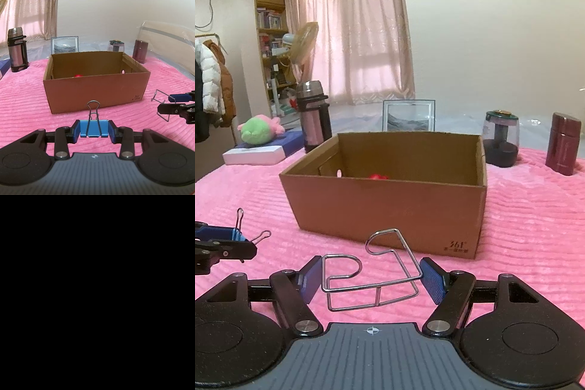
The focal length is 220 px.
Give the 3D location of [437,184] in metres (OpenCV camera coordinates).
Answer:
(0.058, -0.013, 0.272)

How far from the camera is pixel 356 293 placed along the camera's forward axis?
0.288m

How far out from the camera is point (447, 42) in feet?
3.617

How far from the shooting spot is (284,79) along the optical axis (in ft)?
6.758

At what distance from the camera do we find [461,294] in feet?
0.245

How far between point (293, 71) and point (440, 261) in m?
2.563

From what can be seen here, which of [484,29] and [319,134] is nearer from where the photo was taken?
[319,134]

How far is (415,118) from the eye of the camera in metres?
0.867

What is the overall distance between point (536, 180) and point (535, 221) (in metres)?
0.201

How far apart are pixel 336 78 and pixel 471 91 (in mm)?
1474

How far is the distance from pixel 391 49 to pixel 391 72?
23.7 cm

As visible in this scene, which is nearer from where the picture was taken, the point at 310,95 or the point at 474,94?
the point at 310,95

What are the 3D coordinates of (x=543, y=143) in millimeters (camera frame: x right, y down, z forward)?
(727, -252, 862)

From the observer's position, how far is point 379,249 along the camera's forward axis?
36.3cm

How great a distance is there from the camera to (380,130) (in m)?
1.040

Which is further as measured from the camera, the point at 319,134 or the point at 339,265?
the point at 319,134

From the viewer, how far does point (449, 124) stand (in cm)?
110.7

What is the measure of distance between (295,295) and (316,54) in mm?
2560

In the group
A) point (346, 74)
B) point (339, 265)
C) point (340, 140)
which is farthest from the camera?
point (346, 74)

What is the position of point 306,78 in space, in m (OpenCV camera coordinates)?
(-0.898, -1.309, 2.128)

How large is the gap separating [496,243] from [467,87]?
118.6cm

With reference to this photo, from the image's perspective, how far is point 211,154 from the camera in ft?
4.404

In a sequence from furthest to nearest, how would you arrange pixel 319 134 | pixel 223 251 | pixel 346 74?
pixel 346 74, pixel 319 134, pixel 223 251
